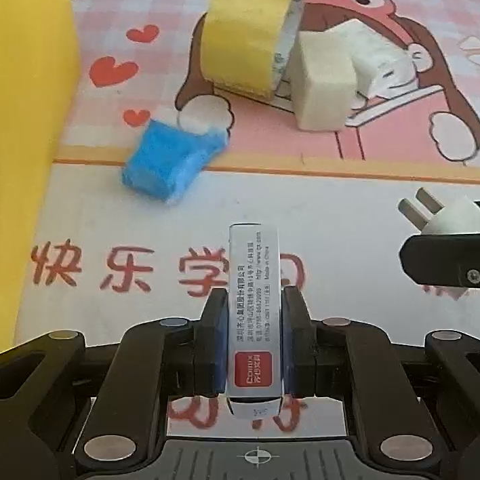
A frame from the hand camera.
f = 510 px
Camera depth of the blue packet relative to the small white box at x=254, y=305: farther.
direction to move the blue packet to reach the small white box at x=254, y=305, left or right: right
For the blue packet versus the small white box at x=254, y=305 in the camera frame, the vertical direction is up.
